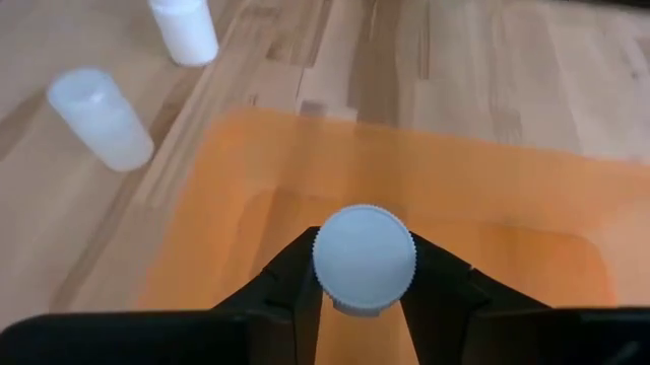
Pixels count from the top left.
1. For the ribbed cap at (x=363, y=256) and the point at (x=12, y=285), whose distance to the camera is larger?
The point at (x=12, y=285)
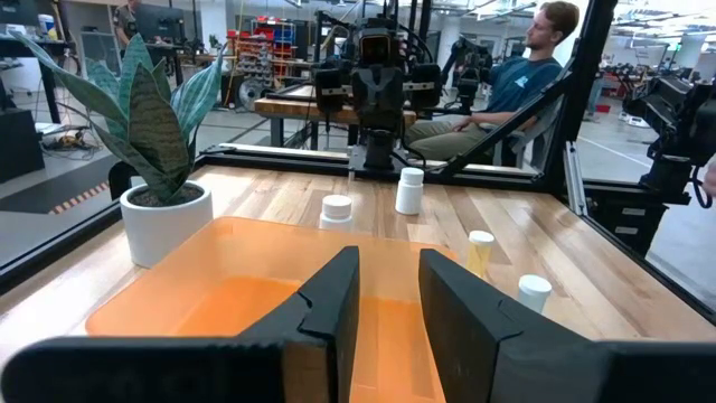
2. For the point at (x=246, y=275) and the point at (x=530, y=204), whose distance to the camera is larger?
The point at (x=530, y=204)
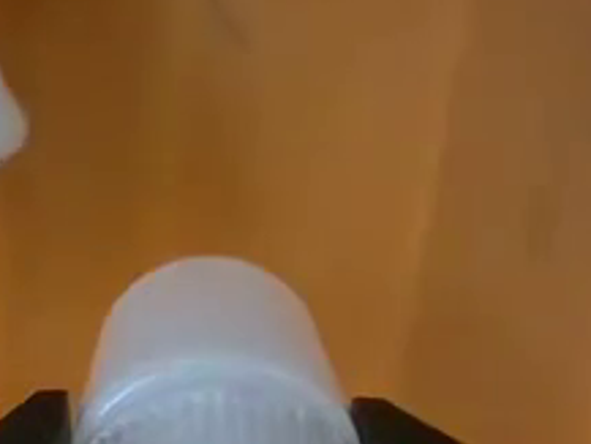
3. For the point at (x=126, y=156) and the point at (x=194, y=420), whose distance to the camera is larger?
The point at (x=126, y=156)
